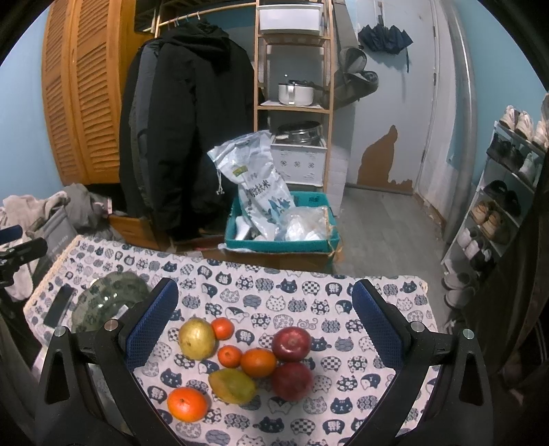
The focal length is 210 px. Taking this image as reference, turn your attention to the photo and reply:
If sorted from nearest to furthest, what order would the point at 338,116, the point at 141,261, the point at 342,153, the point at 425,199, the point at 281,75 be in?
the point at 141,261
the point at 281,75
the point at 338,116
the point at 342,153
the point at 425,199

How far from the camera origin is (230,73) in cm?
69.9

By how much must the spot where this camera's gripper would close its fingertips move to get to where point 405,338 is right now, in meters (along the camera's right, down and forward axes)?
(0.052, 0.008, -0.071)

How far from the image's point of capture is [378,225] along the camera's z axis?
1.260m

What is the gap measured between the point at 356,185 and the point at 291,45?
1225 millimetres

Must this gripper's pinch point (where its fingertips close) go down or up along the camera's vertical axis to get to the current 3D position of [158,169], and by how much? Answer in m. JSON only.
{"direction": "up", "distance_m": 0.204}

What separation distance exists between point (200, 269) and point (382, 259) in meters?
0.964

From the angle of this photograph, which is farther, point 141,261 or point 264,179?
point 264,179

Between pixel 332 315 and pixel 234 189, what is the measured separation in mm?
543

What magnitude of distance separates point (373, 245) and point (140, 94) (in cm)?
133.3

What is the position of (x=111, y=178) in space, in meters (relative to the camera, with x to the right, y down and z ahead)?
(-0.734, -0.205, 0.798)

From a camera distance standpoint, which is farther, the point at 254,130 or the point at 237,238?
the point at 254,130

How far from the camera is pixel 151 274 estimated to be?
19.25 inches

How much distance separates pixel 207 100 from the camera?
58.8 cm

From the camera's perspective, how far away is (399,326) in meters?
0.065

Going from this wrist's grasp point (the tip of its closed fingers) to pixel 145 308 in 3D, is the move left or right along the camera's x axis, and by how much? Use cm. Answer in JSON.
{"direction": "left", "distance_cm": 5.4}

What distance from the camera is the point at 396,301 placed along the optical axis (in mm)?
405

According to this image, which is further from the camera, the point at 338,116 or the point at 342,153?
the point at 342,153

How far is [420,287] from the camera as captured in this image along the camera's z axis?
40.1cm

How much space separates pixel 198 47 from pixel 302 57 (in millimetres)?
529

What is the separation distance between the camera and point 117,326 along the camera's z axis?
6.4 cm

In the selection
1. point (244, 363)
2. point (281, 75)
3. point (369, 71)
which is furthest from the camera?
point (281, 75)

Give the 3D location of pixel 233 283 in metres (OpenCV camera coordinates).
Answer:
(-0.073, 0.141, 0.472)

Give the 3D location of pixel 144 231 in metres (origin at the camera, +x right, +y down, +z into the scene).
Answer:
(-0.612, 0.045, 0.951)

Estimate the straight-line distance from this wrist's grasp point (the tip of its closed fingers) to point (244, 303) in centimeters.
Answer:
34.0

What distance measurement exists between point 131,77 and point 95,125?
0.306m

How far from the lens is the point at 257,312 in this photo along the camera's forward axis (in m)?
0.423
